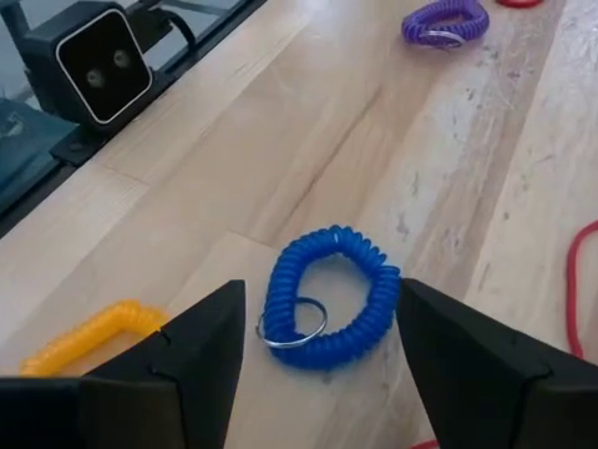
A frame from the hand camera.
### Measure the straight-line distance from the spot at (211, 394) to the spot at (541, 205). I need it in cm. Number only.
14.8

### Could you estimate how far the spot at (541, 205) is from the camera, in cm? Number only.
16.3

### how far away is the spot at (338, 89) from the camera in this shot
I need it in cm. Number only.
21.9

